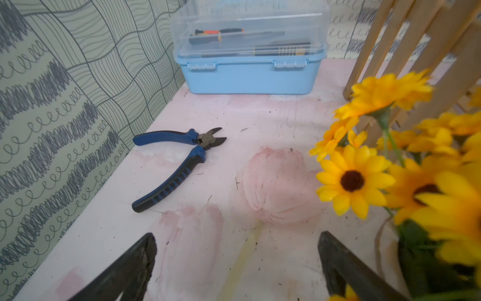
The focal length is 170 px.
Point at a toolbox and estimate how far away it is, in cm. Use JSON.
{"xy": [249, 47], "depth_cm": 28.5}
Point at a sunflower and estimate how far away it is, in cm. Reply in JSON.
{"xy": [353, 179], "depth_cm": 9.3}
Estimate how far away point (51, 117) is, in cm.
21.4
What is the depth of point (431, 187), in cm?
7.6
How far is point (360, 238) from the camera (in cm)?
17.2
